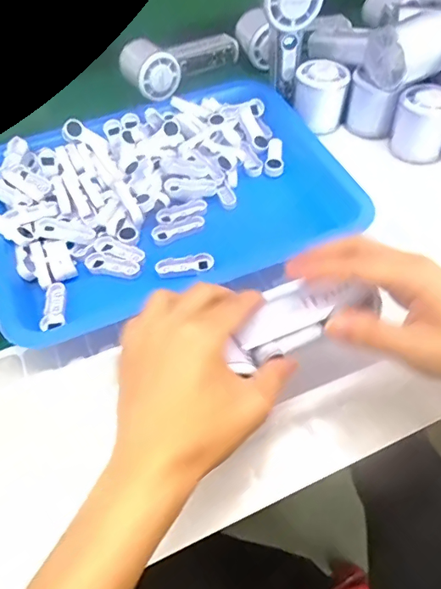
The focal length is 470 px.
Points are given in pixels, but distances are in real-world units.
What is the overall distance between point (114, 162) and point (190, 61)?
0.216 meters

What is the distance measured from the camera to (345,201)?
43.1cm

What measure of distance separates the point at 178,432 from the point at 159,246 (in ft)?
0.742

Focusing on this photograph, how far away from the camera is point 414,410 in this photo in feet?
1.118

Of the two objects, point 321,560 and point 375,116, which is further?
point 321,560

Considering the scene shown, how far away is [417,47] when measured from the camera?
45.5 centimetres

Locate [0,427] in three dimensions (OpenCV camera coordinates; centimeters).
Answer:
(-16.1, 9.7, 34.4)

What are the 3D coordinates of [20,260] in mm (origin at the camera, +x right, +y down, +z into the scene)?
(-176, -30, 416)

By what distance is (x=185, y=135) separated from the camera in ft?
1.639

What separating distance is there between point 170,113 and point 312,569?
64.9cm

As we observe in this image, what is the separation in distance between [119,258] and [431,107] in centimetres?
32.8

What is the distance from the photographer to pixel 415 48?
1.502 ft

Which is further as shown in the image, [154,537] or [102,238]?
[102,238]

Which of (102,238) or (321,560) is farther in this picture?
(321,560)

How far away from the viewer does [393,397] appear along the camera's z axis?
1.139 ft

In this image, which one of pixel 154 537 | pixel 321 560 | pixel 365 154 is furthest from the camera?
pixel 321 560

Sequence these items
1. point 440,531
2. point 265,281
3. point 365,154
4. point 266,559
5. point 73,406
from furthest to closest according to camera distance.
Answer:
point 266,559, point 365,154, point 440,531, point 265,281, point 73,406

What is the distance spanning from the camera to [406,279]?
282 millimetres

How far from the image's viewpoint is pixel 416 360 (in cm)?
27.4

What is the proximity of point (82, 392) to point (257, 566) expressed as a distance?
41.8cm

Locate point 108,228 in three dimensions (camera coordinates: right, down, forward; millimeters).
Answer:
(-104, -61, 436)

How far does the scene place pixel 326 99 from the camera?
519mm

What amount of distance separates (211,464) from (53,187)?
314 mm
